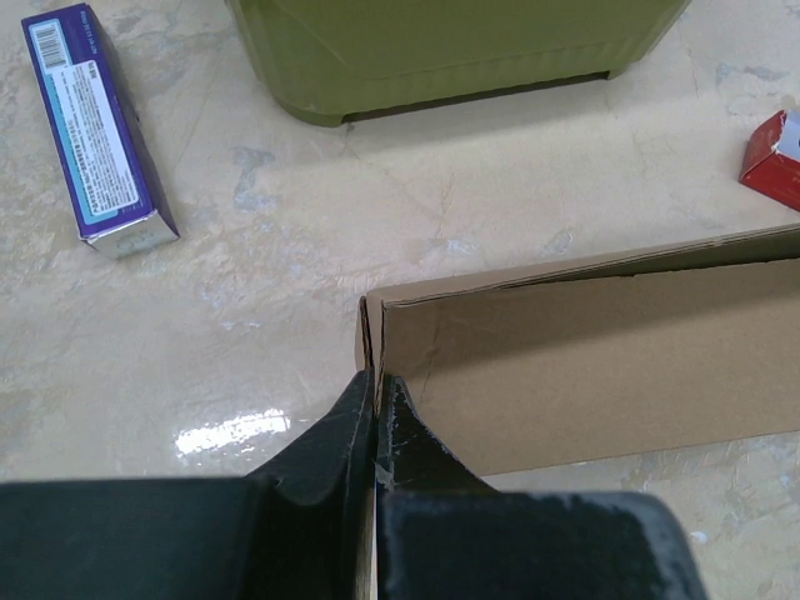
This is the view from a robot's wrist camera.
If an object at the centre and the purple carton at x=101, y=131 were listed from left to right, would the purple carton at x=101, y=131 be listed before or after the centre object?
Before
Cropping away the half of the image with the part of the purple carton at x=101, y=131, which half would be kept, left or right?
Right
